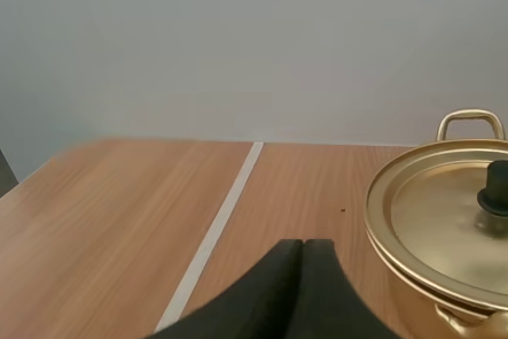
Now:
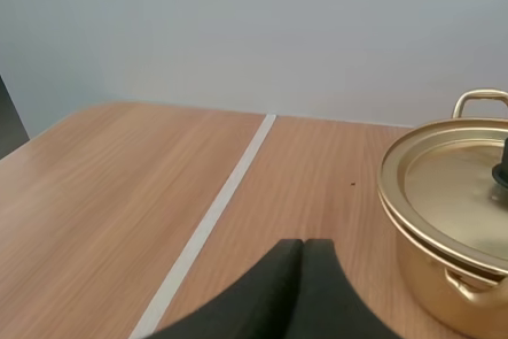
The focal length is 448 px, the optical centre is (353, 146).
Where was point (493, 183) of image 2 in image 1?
[479, 209]
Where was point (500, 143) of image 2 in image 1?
[485, 164]
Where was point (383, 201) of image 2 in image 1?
[370, 236]
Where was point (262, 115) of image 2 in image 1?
[249, 143]
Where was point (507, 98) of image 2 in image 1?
[490, 117]
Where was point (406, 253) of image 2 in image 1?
[396, 285]
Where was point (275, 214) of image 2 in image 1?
[266, 247]
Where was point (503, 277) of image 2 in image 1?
[492, 312]
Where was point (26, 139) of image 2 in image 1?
[14, 183]
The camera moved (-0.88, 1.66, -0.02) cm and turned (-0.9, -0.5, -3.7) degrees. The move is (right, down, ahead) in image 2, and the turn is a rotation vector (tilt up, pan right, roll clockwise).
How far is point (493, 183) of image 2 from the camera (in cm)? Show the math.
Match in image 1: (479, 209)
Lens distortion: small
Corrected for the turn = (479, 209) rotated by (0.9, 0.5, 3.7) degrees = (479, 210)
Disparity in y = 210 - 183 = 27 px
Pixels from centre = 210 - 146 = 64 px
Depth = (focal length * move down - pixels from centre * move ahead) / disparity = (448 * 1.66 - 64 * (-0.02)) / 27 = (743.68 - (-1.28)) / 27 = 744.96 / 27 = 27.6 cm
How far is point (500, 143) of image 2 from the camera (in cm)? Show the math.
Match in image 1: (485, 164)
Lens distortion: small
Corrected for the turn = (485, 164) rotated by (0.9, 0.5, 3.7) degrees = (488, 166)
Disparity in y = 166 - 143 = 23 px
Pixels from centre = 166 - 146 = 20 px
Depth = (focal length * move down - pixels from centre * move ahead) / disparity = (448 * 1.66 - 20 * (-0.02)) / 23 = (743.68 - (-0.4)) / 23 = 744.08 / 23 = 32.4 cm
